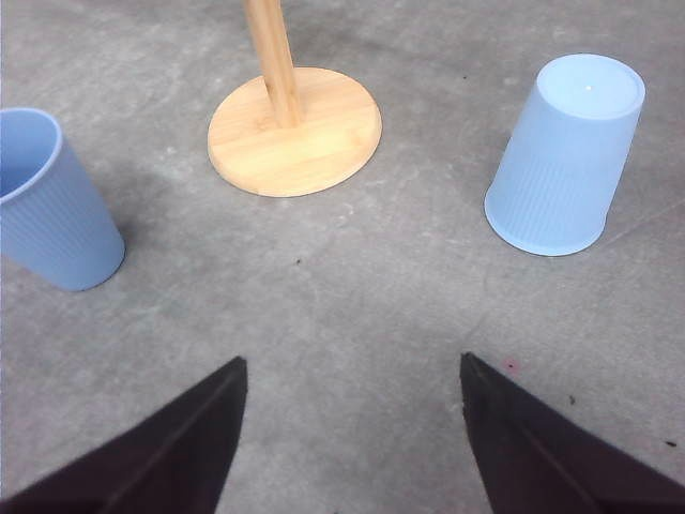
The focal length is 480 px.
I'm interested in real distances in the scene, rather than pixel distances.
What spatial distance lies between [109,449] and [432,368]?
23.6cm

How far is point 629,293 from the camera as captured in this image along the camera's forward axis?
314mm

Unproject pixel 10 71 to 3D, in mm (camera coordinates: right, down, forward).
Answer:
(-364, -197, 515)

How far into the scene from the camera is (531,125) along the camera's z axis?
283 millimetres

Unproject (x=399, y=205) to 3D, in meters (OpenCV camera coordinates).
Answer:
(0.037, -0.039, 0.370)

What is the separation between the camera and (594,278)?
322mm

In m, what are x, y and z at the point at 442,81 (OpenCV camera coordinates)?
(0.083, -0.159, 0.445)

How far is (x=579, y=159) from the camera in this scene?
0.273 m

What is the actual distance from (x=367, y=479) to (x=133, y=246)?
0.788 feet

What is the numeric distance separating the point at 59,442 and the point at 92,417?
0.022 metres

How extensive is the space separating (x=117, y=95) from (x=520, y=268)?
1.337 ft

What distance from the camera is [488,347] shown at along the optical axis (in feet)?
0.987

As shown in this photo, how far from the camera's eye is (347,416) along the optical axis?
0.935 feet

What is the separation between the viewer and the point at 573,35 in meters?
0.467

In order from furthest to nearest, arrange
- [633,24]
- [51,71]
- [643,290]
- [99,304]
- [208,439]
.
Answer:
[51,71]
[633,24]
[99,304]
[643,290]
[208,439]

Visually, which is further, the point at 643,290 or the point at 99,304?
the point at 99,304

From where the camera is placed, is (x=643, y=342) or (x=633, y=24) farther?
(x=633, y=24)

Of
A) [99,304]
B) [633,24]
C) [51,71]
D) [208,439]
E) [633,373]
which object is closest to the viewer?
[208,439]

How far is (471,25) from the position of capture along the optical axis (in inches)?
19.30

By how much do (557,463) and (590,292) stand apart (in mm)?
269

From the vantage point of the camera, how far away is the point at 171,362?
1.027ft

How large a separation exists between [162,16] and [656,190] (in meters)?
0.527

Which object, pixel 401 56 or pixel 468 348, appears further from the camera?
pixel 401 56
